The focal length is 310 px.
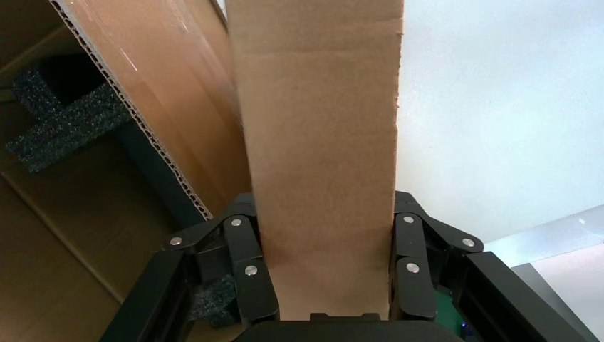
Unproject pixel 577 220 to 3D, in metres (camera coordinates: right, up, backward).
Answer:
(0.366, -0.061, -0.409)

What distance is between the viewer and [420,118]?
1.168 feet

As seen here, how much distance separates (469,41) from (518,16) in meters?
0.048

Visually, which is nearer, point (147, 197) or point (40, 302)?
point (40, 302)

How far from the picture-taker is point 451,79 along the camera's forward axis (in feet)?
1.094

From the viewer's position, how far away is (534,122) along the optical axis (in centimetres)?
35.1

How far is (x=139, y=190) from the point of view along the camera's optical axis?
0.456m

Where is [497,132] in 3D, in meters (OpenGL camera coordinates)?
(0.227, 0.049, -0.359)

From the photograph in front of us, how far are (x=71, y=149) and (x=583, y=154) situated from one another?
1.886ft

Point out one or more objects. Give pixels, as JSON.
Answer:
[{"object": "small cardboard box", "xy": [321, 127]}]

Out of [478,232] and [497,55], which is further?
[478,232]

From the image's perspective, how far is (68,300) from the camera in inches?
14.01

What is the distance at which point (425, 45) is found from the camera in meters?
0.319

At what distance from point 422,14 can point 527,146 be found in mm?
203

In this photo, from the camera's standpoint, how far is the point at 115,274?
1.345 ft

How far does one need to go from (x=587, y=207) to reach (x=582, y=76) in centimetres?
17.9

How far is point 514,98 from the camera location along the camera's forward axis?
34.0 cm
